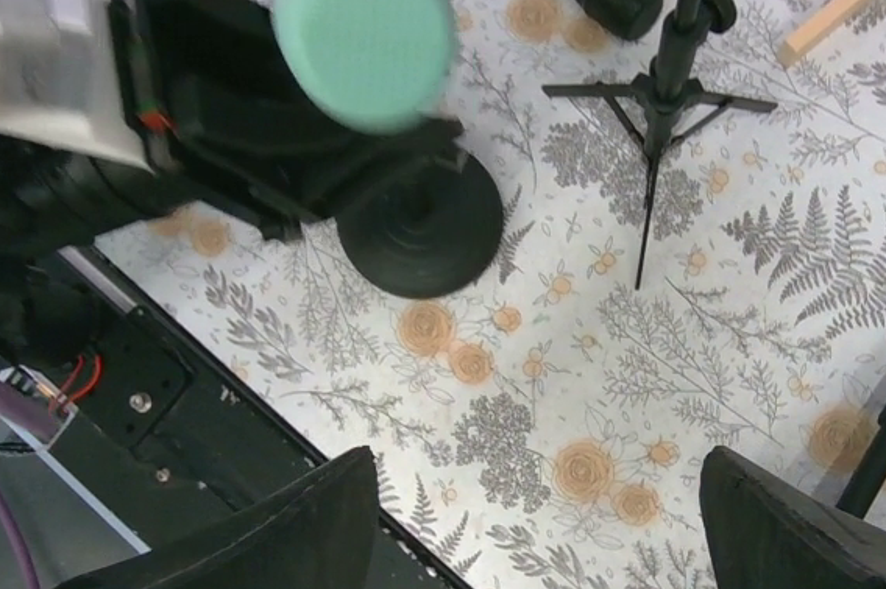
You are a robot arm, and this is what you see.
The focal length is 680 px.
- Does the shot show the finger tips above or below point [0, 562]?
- The finger tips appear above point [0, 562] in the shot.
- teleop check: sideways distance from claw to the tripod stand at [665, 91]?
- 0.067 m right to line up with the tripod stand at [665, 91].
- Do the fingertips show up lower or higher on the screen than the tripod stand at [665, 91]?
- In the picture, the fingertips appear lower than the tripod stand at [665, 91].
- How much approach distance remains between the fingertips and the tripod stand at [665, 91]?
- It's 0.270 m.
